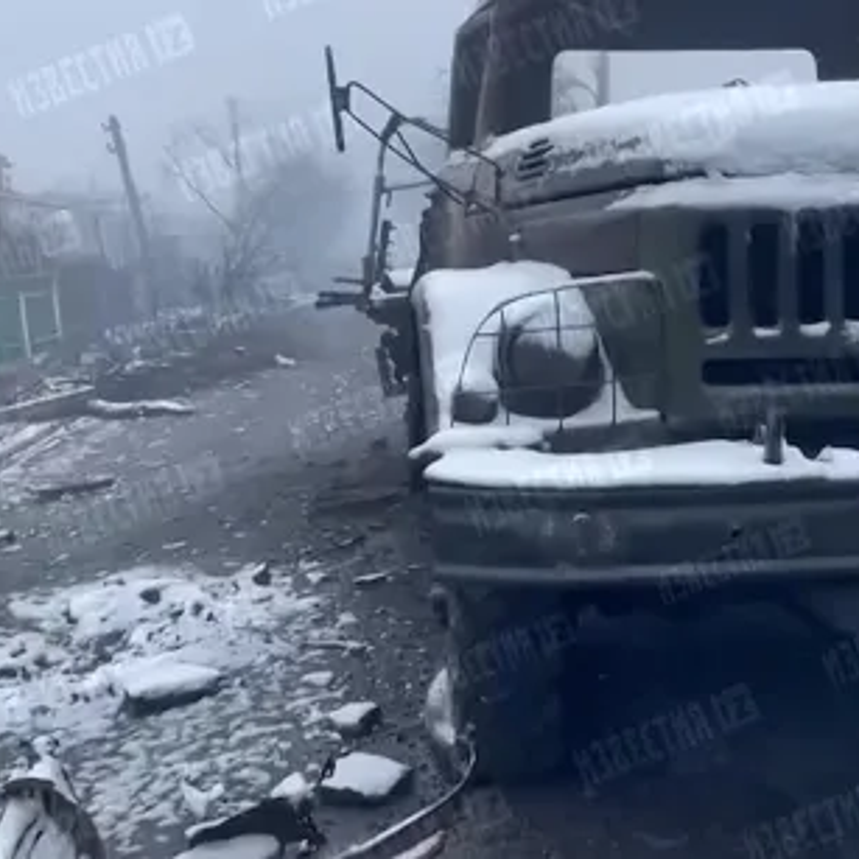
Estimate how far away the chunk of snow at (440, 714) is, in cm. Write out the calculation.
Edges: (439, 669), (447, 749)
Real size ≈ 25.3 cm
Size in pixels = √((447 - 439)² + (749 - 669)²) = 80 px
Focal length ≈ 1420 px
Distance from the camera = focal length × real size / size in pixels = 1420 × 25.3 / 80 = 449.1 cm
